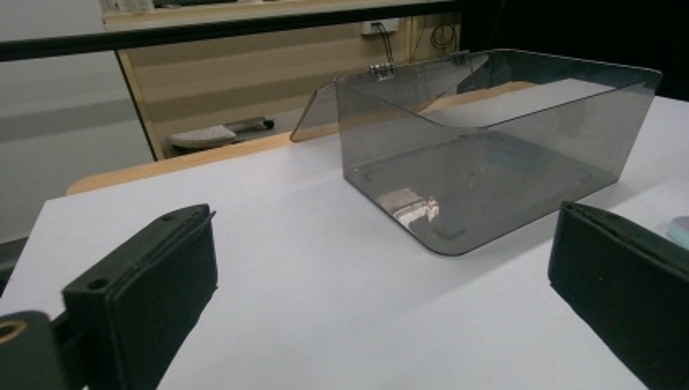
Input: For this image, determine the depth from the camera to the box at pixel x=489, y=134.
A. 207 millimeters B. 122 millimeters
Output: A
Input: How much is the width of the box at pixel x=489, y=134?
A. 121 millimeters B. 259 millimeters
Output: B
